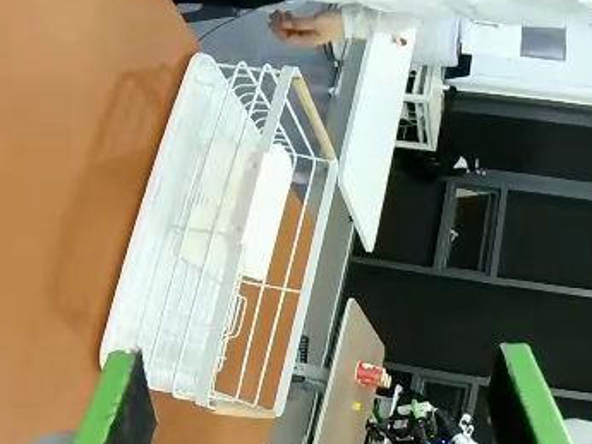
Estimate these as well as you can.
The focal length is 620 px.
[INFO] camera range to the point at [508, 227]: 5.33m
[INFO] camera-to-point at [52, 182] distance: 0.55m
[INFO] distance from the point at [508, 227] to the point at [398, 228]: 0.99m
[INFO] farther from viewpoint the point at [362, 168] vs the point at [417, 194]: the point at [417, 194]
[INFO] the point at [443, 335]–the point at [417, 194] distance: 1.33m
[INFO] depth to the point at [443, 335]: 5.11m
